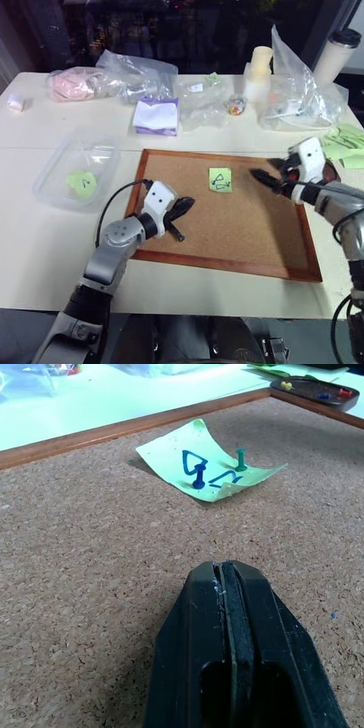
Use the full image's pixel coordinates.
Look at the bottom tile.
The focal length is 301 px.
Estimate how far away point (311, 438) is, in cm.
23.4
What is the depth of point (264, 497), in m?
0.165
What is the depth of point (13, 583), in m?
0.111
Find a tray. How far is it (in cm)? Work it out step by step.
Position in the image: (316, 392)
Edge pixels: (281, 378), (355, 403)
Size in the image = √((355 - 281)² + (403 - 378)²) = 78 px
Physical size ≈ 9.2 cm
Depth = focal length · physical size / size in the image = 301 · 9.2 / 78 = 35.5 cm
